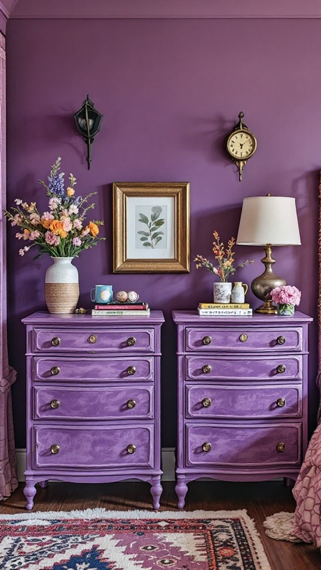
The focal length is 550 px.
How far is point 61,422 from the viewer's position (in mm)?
2949

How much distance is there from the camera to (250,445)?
9.63ft

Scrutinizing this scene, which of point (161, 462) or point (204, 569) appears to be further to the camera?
point (161, 462)

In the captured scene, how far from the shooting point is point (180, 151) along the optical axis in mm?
3389

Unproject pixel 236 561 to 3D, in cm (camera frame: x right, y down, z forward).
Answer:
(33, 122, 242)

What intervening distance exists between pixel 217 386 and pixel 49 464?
0.99 metres

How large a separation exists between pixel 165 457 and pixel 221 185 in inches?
67.5

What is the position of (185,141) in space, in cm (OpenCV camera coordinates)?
(15, -89, 339)

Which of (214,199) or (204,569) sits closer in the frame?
(204,569)

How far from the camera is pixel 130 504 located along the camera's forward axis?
302 centimetres

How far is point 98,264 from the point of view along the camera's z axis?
341 centimetres

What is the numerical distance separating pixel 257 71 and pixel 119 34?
88cm

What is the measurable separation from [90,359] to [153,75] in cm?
177

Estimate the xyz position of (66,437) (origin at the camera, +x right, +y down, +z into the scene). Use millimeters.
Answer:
(-502, 818, 2941)

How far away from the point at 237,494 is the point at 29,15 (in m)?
3.11

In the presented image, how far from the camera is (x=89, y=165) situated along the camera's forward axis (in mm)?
3385

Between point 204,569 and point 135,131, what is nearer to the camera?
point 204,569

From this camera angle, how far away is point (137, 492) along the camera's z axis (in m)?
3.19

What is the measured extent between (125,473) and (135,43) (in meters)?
2.53

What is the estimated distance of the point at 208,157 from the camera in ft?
11.1

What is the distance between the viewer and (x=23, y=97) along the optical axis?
3.38m
